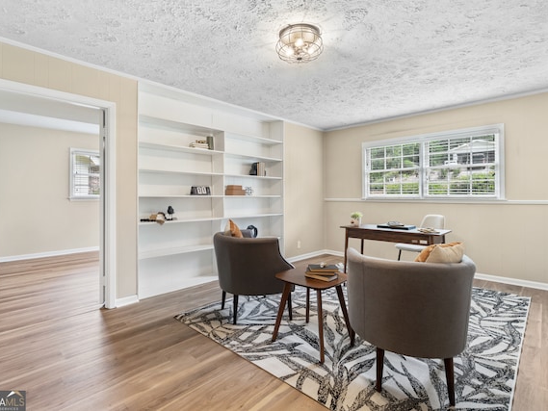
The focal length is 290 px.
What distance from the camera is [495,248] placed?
13.6 feet

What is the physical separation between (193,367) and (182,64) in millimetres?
2774

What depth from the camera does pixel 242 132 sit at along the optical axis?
15.8ft

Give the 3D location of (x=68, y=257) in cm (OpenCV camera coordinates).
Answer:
(-409, 104, 581)

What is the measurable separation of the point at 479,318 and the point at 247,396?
7.99 ft

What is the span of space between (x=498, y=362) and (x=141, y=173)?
3.99m

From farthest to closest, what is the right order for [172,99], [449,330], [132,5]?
[172,99] > [132,5] > [449,330]

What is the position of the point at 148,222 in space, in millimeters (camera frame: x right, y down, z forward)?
(-1515, 210, 3525)

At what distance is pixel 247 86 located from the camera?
360 centimetres

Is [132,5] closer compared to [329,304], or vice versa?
[132,5]

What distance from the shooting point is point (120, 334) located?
2.55 metres

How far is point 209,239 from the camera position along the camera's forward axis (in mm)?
4413

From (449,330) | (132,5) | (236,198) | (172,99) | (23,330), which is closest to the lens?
(449,330)

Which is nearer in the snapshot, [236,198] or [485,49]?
[485,49]

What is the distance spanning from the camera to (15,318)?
2.89m

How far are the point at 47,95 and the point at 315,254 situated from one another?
4714mm

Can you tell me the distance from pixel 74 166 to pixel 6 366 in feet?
17.0

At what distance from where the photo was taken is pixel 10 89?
2.51m

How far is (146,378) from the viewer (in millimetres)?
1932

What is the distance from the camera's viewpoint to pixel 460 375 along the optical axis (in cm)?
196

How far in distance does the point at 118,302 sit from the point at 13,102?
102 inches

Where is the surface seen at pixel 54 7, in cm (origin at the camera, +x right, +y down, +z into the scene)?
(-156, -141, 207)

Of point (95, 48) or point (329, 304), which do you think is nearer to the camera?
point (95, 48)
